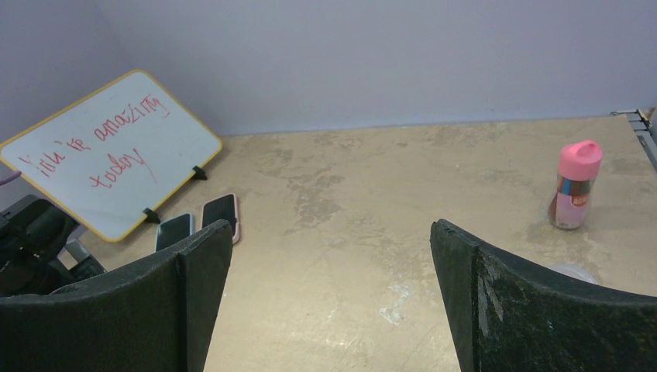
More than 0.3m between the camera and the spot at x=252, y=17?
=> Yes.
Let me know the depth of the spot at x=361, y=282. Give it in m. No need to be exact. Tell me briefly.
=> The estimated depth of the spot at x=361, y=282 from the camera is 0.49m.
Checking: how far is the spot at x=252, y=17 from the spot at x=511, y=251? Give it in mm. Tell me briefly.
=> From the spot at x=252, y=17 to the spot at x=511, y=251 it is 683mm.
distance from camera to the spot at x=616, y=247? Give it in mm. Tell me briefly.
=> In this image, the depth of the spot at x=616, y=247 is roughly 432mm.
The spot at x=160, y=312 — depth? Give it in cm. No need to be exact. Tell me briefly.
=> In this image, the depth of the spot at x=160, y=312 is roughly 9cm.
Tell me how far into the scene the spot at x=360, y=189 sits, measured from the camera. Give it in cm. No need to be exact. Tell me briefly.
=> The distance from the camera to the spot at x=360, y=189 is 64cm.
